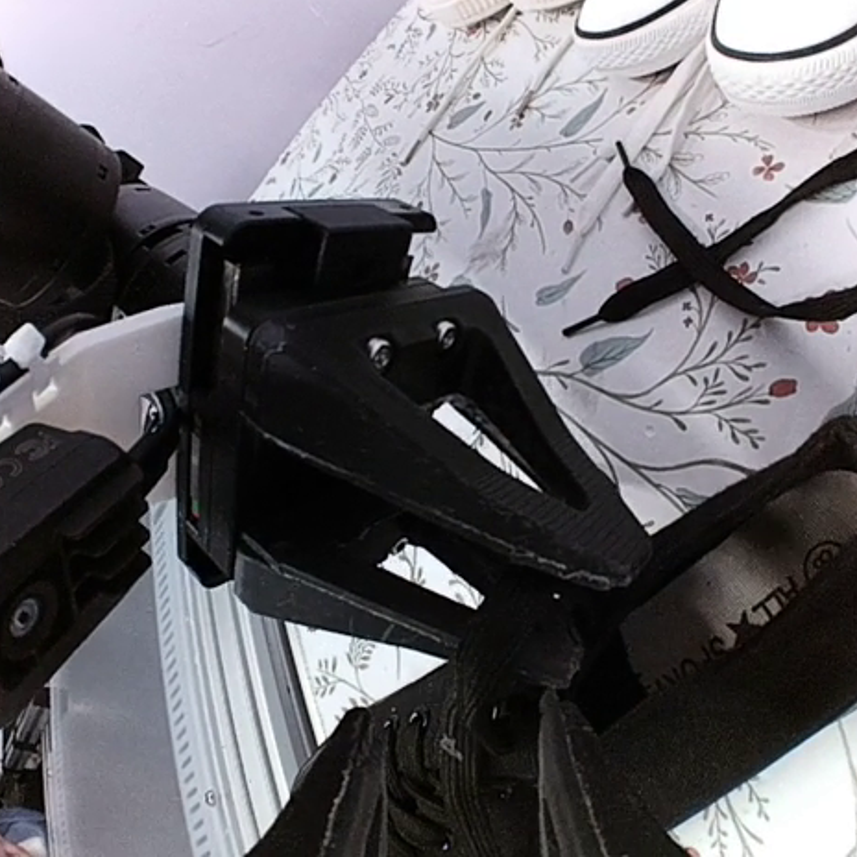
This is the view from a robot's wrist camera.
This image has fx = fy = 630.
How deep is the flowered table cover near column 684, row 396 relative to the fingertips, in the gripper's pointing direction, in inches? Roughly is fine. 5 inches.
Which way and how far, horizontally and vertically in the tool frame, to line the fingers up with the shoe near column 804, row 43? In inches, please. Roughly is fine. It's 5 inches right and 5 inches up in the gripper's frame.
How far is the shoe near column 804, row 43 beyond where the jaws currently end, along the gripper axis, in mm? Close to 138 millimeters.
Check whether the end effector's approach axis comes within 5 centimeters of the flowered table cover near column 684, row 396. No.
